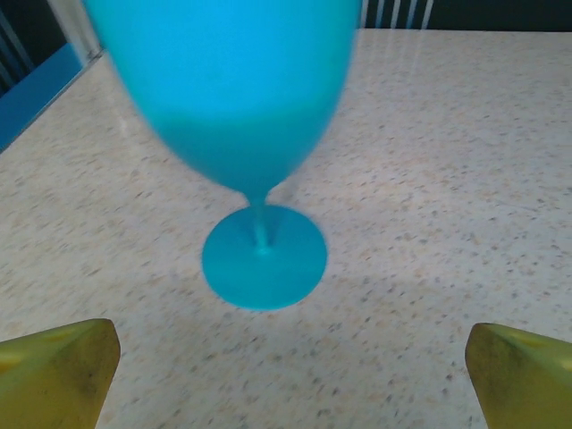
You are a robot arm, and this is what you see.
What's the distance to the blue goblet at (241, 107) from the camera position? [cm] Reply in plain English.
In this image, the depth of the blue goblet at (241, 107) is roughly 9.0cm.

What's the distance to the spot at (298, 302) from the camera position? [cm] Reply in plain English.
In this image, the depth of the spot at (298, 302) is roughly 18.7cm.

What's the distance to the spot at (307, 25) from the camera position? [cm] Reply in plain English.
In this image, the depth of the spot at (307, 25) is roughly 7.8cm.

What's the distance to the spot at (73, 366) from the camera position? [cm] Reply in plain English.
In this image, the depth of the spot at (73, 366) is roughly 7.7cm.

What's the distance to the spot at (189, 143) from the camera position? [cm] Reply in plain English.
In this image, the depth of the spot at (189, 143) is roughly 10.6cm.

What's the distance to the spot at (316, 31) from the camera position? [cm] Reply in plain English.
In this image, the depth of the spot at (316, 31) is roughly 8.0cm.

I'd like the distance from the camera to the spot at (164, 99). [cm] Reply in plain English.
The camera sees the spot at (164, 99) at a depth of 9.2cm.

